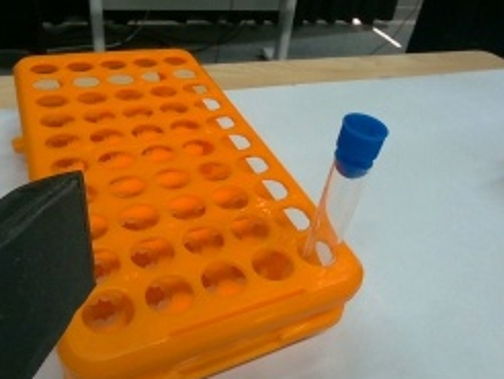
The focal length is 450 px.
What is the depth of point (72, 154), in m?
0.227
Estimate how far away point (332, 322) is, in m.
0.207
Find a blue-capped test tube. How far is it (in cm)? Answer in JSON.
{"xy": [363, 130], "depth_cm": 15.4}
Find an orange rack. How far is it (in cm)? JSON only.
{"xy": [210, 296], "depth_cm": 17.2}
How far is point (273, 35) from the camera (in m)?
2.255
